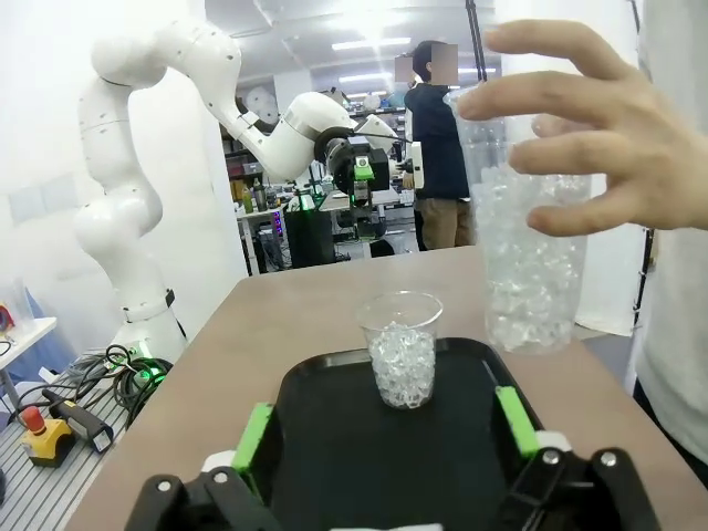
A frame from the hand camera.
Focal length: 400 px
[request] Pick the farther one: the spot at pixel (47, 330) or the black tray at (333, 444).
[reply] the spot at pixel (47, 330)
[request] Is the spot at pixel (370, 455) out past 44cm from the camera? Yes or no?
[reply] no
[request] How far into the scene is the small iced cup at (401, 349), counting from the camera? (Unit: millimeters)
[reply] 379mm
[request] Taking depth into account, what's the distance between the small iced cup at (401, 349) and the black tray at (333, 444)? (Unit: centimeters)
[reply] 11.2cm
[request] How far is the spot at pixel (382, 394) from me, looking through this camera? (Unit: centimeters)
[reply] 40.8cm
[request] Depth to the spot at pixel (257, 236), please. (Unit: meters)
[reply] 3.341m
